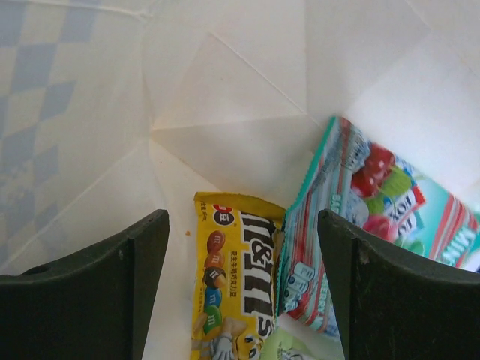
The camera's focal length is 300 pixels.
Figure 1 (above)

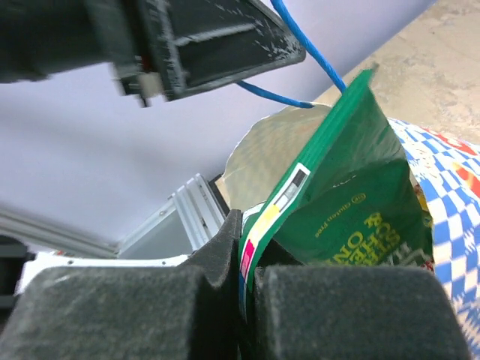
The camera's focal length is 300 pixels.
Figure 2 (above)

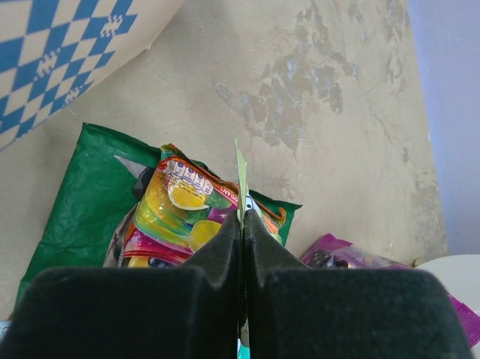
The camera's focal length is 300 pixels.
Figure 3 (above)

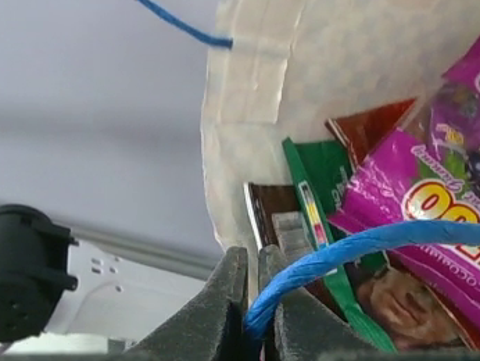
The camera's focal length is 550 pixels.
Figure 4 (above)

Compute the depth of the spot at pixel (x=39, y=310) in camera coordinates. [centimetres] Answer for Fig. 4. 40.5
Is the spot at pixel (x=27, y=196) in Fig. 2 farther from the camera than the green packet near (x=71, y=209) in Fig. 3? yes
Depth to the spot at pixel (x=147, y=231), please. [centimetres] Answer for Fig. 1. 11.6
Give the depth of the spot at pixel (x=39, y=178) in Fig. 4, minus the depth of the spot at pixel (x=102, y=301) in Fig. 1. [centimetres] 65.9
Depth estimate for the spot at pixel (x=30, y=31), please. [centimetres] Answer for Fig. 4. 58.7
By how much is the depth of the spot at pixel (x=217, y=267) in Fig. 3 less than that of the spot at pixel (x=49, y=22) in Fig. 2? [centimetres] 3.6
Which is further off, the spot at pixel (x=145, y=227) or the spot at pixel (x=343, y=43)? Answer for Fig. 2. spot at pixel (x=145, y=227)
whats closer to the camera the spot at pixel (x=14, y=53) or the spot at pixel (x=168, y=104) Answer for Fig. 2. spot at pixel (x=14, y=53)
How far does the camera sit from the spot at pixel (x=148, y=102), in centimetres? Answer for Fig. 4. 67.2
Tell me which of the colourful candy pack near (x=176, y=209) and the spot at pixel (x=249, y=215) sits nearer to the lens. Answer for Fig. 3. spot at pixel (x=249, y=215)
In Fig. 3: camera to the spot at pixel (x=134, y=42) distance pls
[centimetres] 21.2
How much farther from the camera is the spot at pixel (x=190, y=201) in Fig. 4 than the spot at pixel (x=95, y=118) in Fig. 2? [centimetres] 31.2
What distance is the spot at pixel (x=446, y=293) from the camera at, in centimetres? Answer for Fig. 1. 5.5
